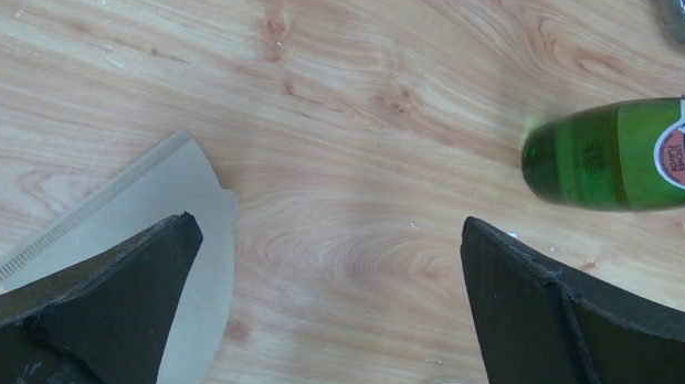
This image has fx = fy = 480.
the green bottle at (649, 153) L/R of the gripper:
right
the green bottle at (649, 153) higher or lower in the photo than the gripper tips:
higher
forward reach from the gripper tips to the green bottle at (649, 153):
8.5 centimetres
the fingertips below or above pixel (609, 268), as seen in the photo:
above
